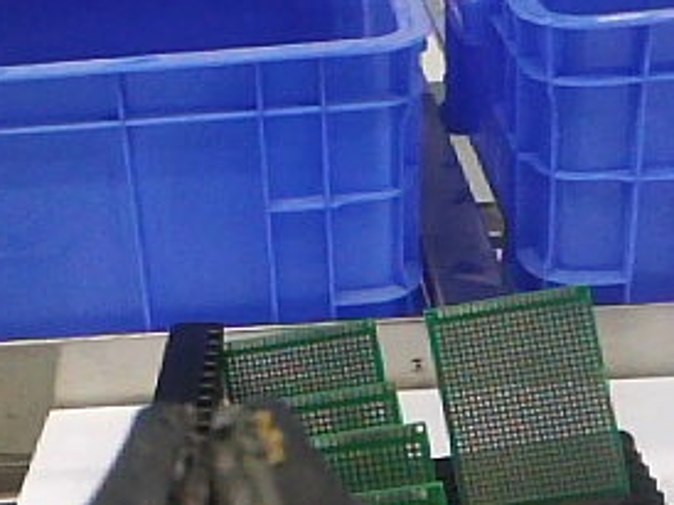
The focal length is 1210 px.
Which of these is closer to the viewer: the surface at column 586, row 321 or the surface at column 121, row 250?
The surface at column 586, row 321.
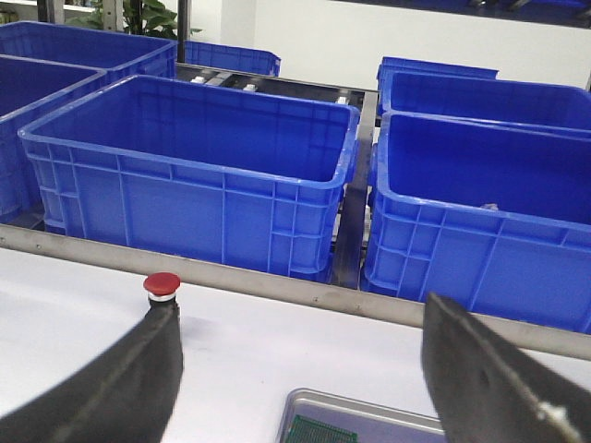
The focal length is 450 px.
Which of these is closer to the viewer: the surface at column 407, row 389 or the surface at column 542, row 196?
The surface at column 407, row 389.
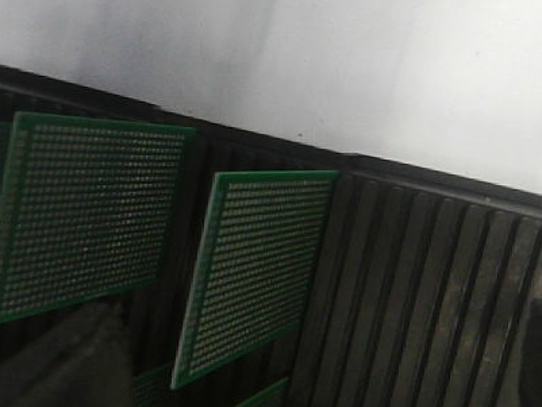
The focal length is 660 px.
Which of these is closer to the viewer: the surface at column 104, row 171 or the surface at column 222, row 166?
The surface at column 104, row 171.
